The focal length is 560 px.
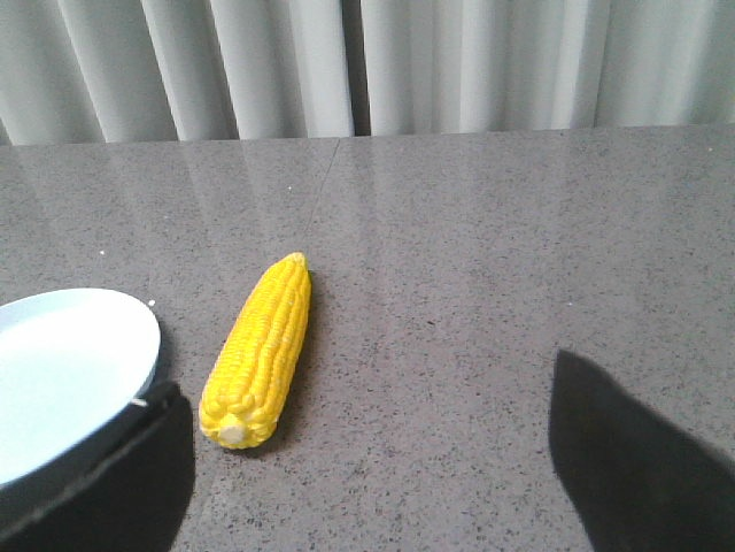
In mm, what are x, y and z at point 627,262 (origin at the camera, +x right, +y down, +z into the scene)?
(216, 0, 466)

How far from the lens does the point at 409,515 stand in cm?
30.2

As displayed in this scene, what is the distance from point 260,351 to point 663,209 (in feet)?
1.310

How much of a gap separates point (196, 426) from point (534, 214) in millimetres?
355

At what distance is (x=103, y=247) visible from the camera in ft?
1.816

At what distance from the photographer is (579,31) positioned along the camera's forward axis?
63.6 centimetres

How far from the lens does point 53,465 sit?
0.083 meters

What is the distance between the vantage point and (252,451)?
1.127ft

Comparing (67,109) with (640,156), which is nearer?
(640,156)

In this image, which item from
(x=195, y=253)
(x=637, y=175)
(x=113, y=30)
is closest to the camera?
(x=195, y=253)

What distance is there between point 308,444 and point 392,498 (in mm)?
62

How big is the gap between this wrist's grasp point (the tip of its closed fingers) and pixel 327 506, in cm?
21.9

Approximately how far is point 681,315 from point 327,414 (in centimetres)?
26.3

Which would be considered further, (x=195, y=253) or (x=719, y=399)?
(x=195, y=253)

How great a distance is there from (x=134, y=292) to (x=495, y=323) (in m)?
0.302

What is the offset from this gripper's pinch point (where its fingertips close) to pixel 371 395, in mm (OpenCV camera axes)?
(2, 55, 256)

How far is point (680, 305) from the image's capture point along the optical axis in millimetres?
419

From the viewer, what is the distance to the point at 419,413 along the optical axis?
0.357 metres

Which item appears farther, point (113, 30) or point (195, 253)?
point (113, 30)

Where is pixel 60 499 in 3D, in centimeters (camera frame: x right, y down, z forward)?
(-3.9, 3.0, 7.4)

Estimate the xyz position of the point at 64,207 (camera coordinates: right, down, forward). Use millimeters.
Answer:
(-330, -61, 630)

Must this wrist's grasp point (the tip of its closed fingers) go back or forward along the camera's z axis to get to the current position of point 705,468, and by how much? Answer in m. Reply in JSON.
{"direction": "back", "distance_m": 0.040}

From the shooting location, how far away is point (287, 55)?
709 millimetres

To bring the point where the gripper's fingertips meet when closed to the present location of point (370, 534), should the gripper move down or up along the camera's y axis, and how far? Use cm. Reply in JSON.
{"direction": "down", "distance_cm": 10.9}

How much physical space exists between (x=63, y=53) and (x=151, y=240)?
0.371 m

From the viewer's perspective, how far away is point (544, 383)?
36.9cm

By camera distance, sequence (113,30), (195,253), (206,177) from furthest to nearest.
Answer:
(113,30) > (206,177) > (195,253)
